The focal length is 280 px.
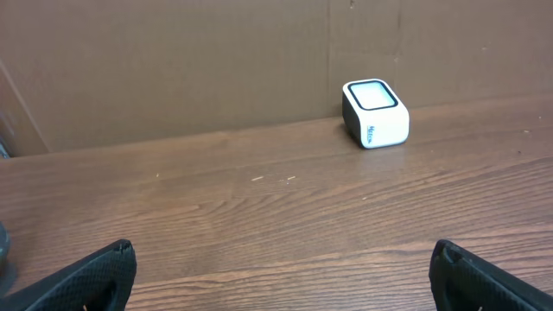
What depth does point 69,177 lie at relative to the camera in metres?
0.51

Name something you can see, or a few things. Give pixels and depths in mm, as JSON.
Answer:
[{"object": "brown cardboard wall", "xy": [173, 70], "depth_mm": 583}, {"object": "scanner", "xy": [375, 112], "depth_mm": 479}]

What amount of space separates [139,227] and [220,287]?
159 mm

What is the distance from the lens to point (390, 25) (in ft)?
1.85

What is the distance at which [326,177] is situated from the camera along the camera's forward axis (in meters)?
0.44

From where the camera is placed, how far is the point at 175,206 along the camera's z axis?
1.333ft

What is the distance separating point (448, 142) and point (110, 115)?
0.69 meters

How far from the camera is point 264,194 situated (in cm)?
41.2

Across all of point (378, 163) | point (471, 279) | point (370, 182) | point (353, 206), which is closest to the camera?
point (471, 279)

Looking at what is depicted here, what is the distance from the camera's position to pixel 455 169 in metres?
0.42

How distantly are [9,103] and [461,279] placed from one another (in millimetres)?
841

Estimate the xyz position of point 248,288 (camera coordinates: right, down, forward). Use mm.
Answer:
(-30, 132, 280)

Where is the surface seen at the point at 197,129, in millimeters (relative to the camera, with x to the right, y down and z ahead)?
(-187, -64, 651)

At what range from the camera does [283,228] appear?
34.8 centimetres

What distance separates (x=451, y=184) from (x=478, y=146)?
139 millimetres

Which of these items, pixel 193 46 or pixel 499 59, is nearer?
pixel 193 46

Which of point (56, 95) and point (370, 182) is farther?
point (56, 95)

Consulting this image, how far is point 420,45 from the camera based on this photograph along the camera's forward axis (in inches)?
23.17
